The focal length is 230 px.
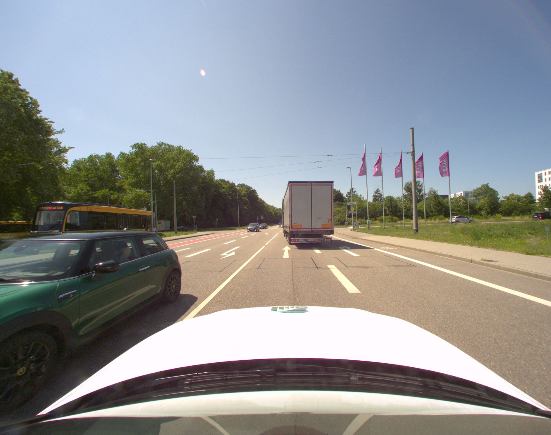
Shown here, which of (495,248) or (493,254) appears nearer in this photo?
(493,254)

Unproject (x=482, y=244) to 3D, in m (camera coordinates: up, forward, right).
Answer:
(-1.27, 10.19, 9.68)

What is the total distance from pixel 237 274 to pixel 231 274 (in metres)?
0.21

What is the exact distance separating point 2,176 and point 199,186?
3823 cm

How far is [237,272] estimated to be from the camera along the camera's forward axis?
6960mm

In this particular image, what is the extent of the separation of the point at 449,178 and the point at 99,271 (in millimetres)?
43940

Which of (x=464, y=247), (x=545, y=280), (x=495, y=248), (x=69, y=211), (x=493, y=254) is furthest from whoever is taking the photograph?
(x=69, y=211)

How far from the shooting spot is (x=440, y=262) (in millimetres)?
7550

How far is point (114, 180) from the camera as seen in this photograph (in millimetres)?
68834

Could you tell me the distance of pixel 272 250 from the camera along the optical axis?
12061mm

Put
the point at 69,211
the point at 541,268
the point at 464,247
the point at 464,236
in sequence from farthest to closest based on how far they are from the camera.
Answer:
the point at 69,211, the point at 464,236, the point at 464,247, the point at 541,268

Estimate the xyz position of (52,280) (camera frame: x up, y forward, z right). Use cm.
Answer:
(-64, 246, -229)

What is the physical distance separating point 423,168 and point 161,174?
54002mm

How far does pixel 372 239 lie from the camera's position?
56.9ft

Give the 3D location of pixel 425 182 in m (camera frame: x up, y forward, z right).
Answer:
(5.56, 35.47, 24.05)

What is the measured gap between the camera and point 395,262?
7.74 m

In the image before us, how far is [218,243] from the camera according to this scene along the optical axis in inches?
685

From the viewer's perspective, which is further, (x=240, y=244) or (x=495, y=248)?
(x=240, y=244)

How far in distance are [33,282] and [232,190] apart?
77.5 meters

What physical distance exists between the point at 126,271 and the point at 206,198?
67669mm

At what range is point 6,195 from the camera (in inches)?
1020

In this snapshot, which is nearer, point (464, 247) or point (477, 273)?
point (477, 273)

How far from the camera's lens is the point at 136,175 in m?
57.1
